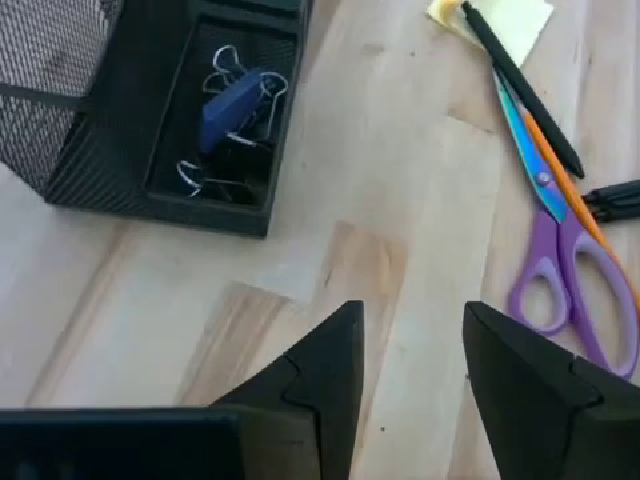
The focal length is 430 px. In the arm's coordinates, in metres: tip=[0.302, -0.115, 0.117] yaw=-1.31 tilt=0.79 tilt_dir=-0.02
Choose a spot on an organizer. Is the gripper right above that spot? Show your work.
Organizer: pixel (75, 72)
Where the gripper would land: (336, 370)
Error right in the picture ≈ -0.153 m
Error up in the picture ≈ 0.155 m
Picture right, in the arm's axes = (cos(yaw), sin(yaw)) = (cos(-1.31), sin(-1.31)) = (0.258, -0.966)
Picture up, in the arm's axes = (-sin(yaw), cos(yaw)) = (0.966, 0.258)
Move = error right * picture right + error up * picture up = -0.153 * (0.258, -0.966) + 0.155 * (0.966, 0.258) = (0.110, 0.188) m
New position = tip + move = (0.302, -0.115) + (0.110, 0.188) = (0.412, 0.073) m
Length of the move = sqrt(0.110^2 + 0.188^2) = 0.218 m
Lined up (within 0.02 m)? 0.218 >= 0.02, so no
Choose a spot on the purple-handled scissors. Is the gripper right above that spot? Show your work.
Purple-handled scissors: pixel (562, 239)
Where the gripper would land: (336, 370)
Error right in the picture ≈ 0.129 m
Error up in the picture ≈ 0.077 m
Picture right, in the arm's axes = (cos(yaw), sin(yaw)) = (cos(-1.31), sin(-1.31)) = (0.258, -0.966)
Picture up, in the arm's axes = (-sin(yaw), cos(yaw)) = (0.966, 0.258)
Move = error right * picture right + error up * picture up = 0.129 * (0.258, -0.966) + 0.077 * (0.966, 0.258) = (0.108, -0.105) m
New position = tip + move = (0.302, -0.115) + (0.108, -0.105) = (0.410, -0.220) m
Length of the move = sqrt(0.108^2 + (-0.105)^2) = 0.151 m
Lined up (within 0.02 m)? 0.151 >= 0.02, so no
